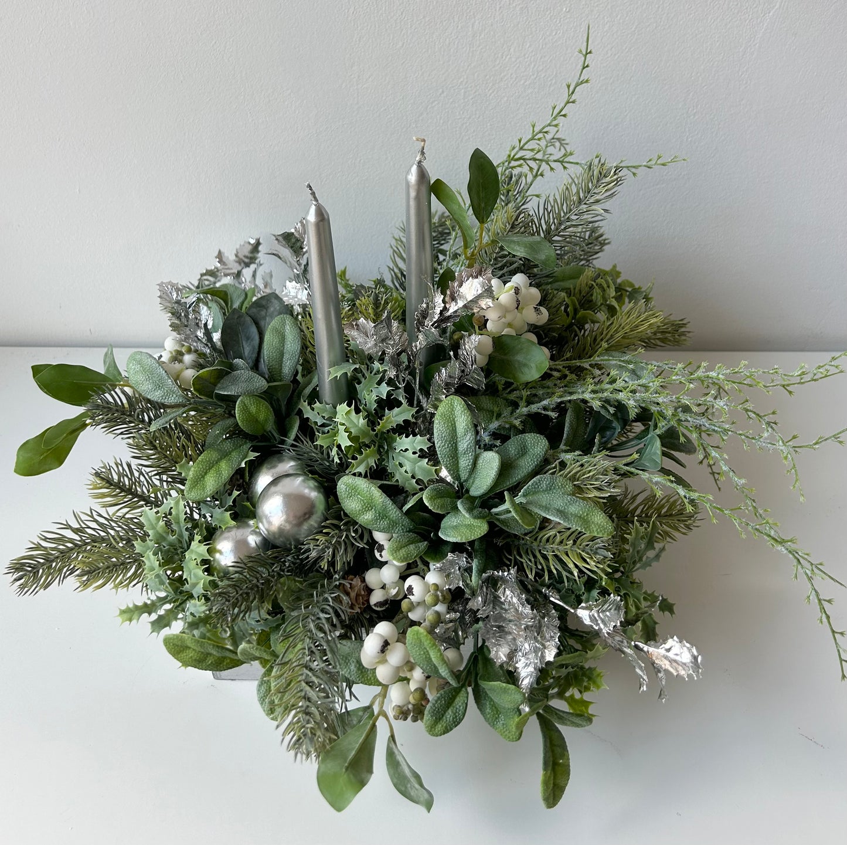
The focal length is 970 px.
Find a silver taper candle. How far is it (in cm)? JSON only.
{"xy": [325, 302], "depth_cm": 72.1}
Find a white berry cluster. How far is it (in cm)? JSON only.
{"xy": [402, 670], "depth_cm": 72.1}
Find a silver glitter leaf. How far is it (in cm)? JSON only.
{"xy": [516, 627], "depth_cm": 70.9}
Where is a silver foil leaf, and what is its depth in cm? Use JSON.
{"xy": [656, 652], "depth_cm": 69.8}
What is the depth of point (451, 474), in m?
0.730
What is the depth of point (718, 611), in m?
0.917
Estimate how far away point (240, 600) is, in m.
0.706
